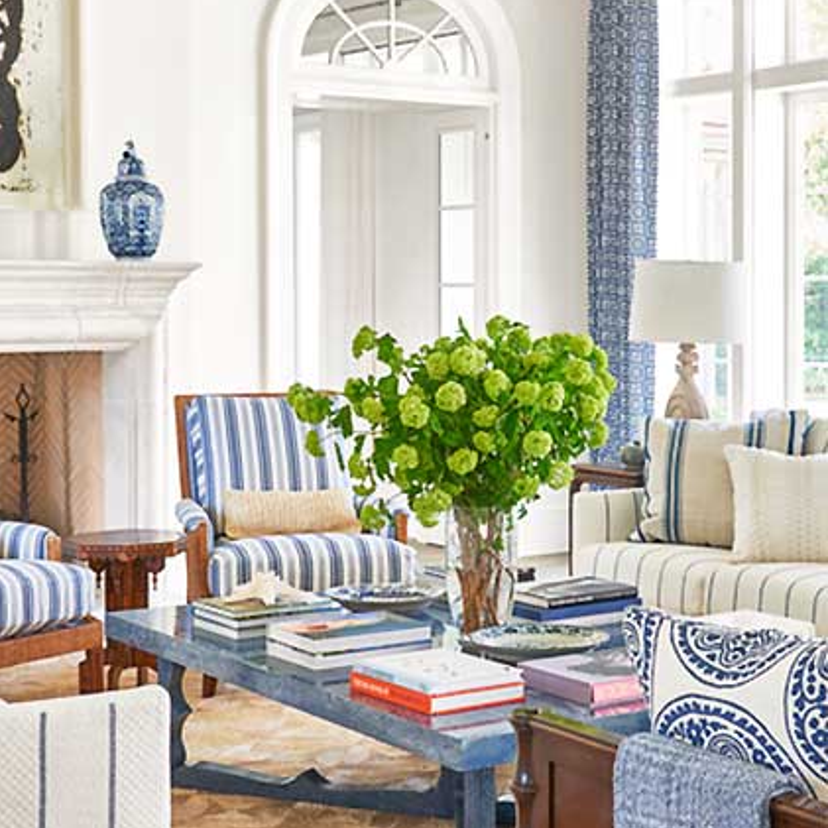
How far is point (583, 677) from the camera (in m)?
3.461
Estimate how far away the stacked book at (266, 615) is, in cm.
421.9
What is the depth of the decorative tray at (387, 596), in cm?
450.0
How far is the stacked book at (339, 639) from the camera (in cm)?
395.1
